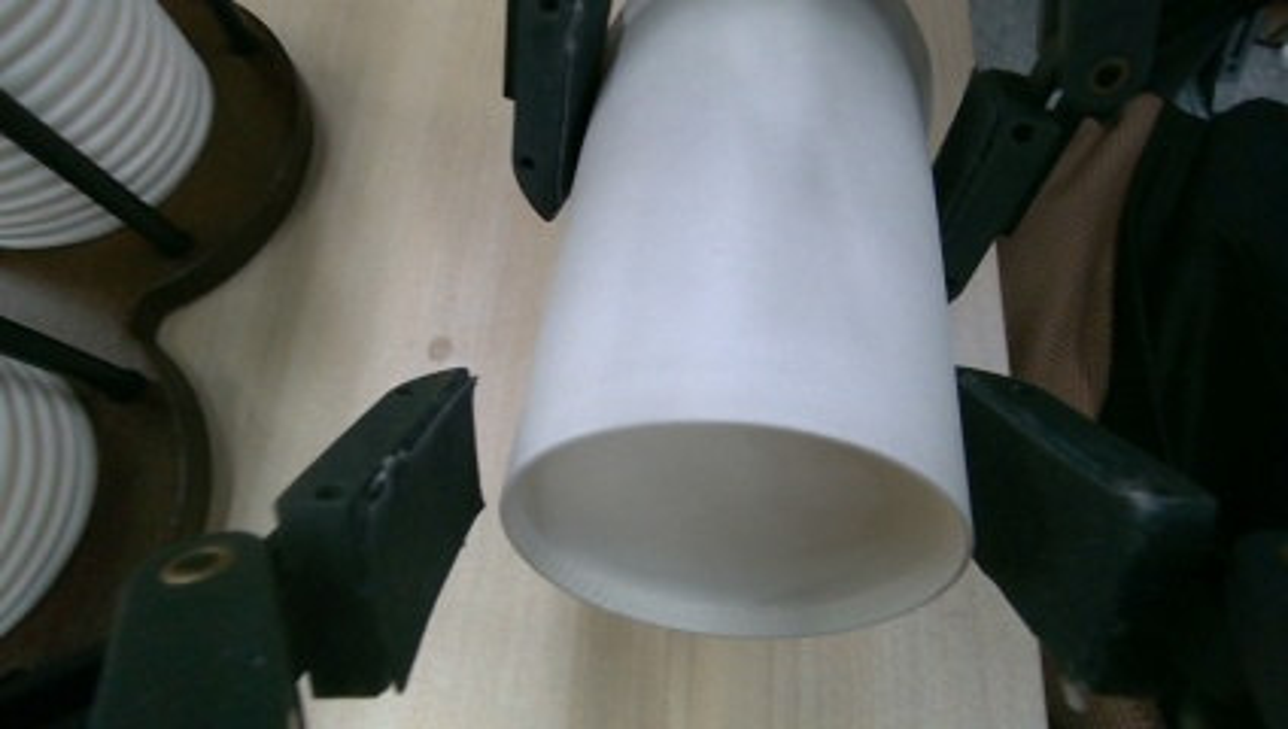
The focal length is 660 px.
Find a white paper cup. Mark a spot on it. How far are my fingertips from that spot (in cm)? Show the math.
Where the fingertips would meet: at (700, 408), depth: about 11.4 cm
White paper cup: at (736, 496), depth: about 8.1 cm
Forward = object depth - fingertip depth = 8.1 - 11.4 = -3.3 cm
Right of the fingertips: about 0.2 cm
Down from the fingertips: about 0.9 cm
Straight-line distance = sqrt(forward^2 + right^2 + down^2) = sqrt((-3.3)^2 + 0.2^2 + 0.9^2) = 3.4 cm
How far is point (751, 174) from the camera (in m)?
0.079
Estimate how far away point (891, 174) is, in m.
0.086
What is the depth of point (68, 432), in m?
0.142
